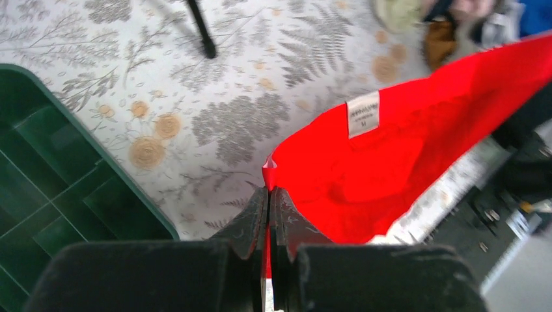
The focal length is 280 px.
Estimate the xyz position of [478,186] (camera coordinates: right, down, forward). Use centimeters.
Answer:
(33.0, 4.6, 45.6)

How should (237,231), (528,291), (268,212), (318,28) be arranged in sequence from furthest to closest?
(528,291), (318,28), (268,212), (237,231)

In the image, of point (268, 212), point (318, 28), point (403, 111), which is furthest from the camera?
point (318, 28)

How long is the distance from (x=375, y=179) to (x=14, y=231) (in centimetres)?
37.4

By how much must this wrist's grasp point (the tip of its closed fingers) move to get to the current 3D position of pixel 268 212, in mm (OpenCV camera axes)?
(-1, 2, -43)

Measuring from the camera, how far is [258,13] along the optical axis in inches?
15.63

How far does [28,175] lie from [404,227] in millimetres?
481

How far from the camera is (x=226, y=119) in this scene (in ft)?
1.202

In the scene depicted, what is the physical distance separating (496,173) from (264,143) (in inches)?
15.50

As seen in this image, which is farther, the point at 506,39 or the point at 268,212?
the point at 506,39

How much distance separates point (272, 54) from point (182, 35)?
0.401 ft

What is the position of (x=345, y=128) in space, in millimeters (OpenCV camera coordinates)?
(55, -25, 228)

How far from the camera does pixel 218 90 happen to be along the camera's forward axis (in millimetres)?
369

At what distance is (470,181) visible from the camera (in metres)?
0.454

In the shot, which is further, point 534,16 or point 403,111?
point 534,16

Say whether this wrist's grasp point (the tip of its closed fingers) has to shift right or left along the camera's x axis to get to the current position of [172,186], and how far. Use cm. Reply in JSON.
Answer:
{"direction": "left", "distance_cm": 12.5}

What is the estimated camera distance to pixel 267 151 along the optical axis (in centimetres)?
37.6

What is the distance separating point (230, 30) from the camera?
0.383 metres

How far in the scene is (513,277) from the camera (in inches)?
17.63

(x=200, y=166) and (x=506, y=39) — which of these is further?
(x=506, y=39)

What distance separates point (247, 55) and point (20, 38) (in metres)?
0.262

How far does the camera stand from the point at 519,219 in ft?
1.529

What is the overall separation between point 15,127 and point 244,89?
260 millimetres

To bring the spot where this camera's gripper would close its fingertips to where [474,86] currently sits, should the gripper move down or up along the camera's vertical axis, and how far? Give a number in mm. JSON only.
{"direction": "up", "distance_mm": 82}

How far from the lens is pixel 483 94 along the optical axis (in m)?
0.241

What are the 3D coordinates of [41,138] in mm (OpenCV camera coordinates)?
(-264, -23, 309)

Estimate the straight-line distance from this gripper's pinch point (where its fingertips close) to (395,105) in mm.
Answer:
148
